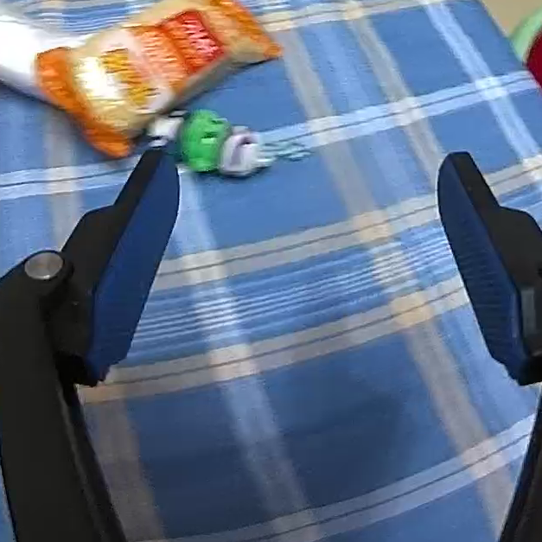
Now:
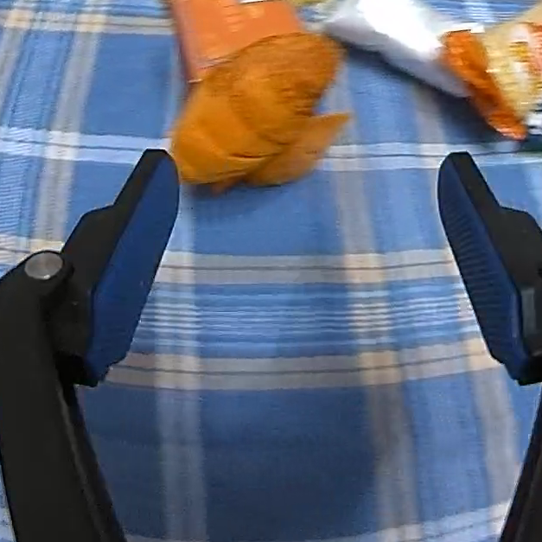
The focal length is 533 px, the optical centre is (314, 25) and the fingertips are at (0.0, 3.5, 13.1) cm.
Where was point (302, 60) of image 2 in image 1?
out of view
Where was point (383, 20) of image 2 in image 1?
out of view
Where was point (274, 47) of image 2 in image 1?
out of view
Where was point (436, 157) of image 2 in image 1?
[61, 182]
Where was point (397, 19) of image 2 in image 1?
[7, 46]
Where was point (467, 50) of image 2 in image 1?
[56, 69]
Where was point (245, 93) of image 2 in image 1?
out of view
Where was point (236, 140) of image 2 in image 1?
out of view
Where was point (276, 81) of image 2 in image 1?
out of view
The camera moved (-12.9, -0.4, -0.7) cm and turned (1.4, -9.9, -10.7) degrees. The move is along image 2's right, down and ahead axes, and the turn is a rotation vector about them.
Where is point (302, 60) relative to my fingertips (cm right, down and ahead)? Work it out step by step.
Match in image 1: out of view, so can't triangulate
Estimated depth ~ 15.6 cm
Right of the camera = (x - centre x) * depth / focal length = (302 - 314) * 15.6 / 533 = -0.4 cm
Down from the camera = (y - centre y) * depth / focal length = (60 - 25) * 15.6 / 533 = 1.0 cm
Offset = (right, down, depth) - fingertips = (-0.4, 1.0, 15.6) - (0.0, 3.5, 13.1) = (-0.4, -2.5, 2.5) cm
Would closing now pinch that exact spot? no
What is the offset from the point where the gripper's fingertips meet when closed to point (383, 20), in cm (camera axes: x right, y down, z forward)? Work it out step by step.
Match in image 1: out of view, so can't triangulate
Estimated depth ~ 22.2 cm
Right of the camera = (x - centre x) * depth / focal length = (383 - 314) * 22.2 / 533 = 2.9 cm
Down from the camera = (y - centre y) * depth / focal length = (20 - 25) * 22.2 / 533 = -0.2 cm
Offset = (right, down, depth) - fingertips = (2.9, -0.2, 22.2) - (0.0, 3.5, 13.1) = (2.9, -3.7, 9.1) cm
Would closing now pinch that exact spot? no
